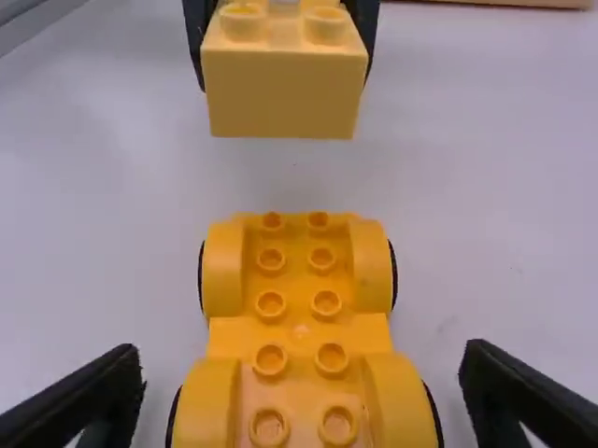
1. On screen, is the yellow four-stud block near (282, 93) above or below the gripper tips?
above
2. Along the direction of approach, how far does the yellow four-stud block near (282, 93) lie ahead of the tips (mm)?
9 mm
